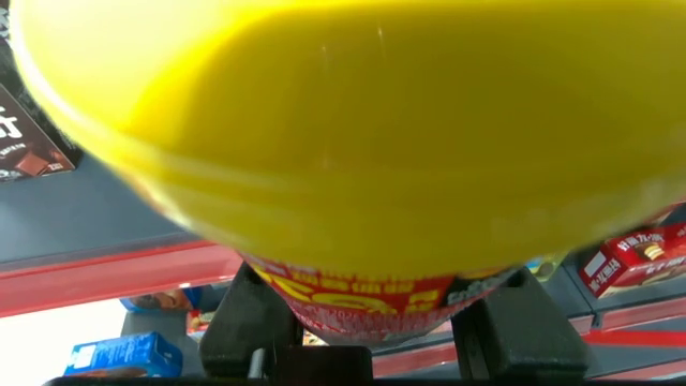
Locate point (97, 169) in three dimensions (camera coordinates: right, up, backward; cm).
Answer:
(-24.1, 2.8, -34.8)

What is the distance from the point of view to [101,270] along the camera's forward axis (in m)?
0.285

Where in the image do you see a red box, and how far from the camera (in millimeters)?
[643,257], 584 millimeters

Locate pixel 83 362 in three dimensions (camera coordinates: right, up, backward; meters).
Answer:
(-0.402, -0.258, -0.548)

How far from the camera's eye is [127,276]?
0.291 meters

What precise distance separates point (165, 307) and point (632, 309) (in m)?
0.873

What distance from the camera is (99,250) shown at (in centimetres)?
28.3

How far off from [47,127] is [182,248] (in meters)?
0.179

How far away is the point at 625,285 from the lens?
630 millimetres

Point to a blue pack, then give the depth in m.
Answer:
(117,354), 0.553 m

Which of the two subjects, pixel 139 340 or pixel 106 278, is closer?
pixel 106 278

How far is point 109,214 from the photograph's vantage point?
12.05 inches

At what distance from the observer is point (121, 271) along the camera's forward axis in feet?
0.946

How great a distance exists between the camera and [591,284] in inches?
25.66

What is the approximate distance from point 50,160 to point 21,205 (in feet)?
0.161

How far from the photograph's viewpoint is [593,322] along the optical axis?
0.649 metres

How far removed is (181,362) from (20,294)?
39.2 cm

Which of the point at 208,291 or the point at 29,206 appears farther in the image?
the point at 208,291

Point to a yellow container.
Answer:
[355, 128]

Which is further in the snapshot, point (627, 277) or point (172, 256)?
point (627, 277)
